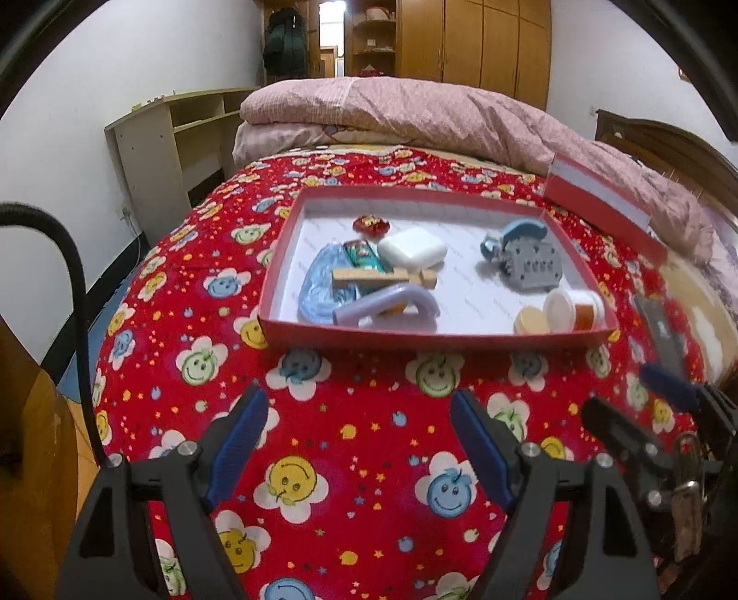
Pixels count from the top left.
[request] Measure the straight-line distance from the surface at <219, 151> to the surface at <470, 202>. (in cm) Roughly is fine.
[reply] 220 centimeters
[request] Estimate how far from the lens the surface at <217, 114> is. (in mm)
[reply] 1162 millimeters
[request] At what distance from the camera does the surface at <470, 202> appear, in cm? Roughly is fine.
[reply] 27 centimeters
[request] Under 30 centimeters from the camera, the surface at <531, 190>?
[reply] nope
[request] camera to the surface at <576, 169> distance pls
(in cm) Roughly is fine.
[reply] 41 centimeters
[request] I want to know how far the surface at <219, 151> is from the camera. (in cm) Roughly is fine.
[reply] 173 centimeters
